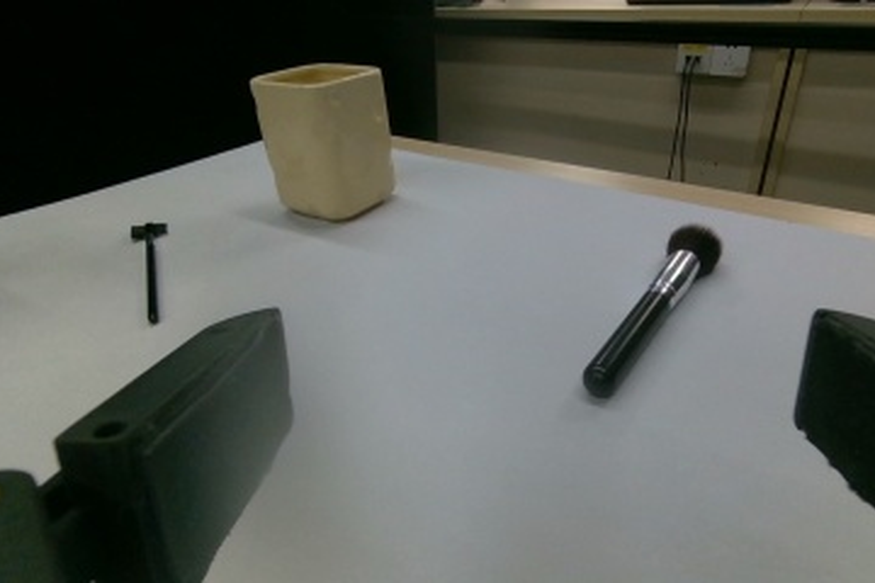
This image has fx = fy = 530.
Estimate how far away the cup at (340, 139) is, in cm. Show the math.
Real span ≈ 9.6 cm
Opposite edges: (269, 154), (388, 130)
Span in pixels = √((388 − 269)² + (154 − 130)²) = 121 px
Distance from the camera = focal length × real span ÷ span in pixels = 530 × 9.6 ÷ 121 = 42.0 cm
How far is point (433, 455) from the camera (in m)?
0.22
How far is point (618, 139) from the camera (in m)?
1.54
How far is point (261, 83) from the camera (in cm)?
39.1
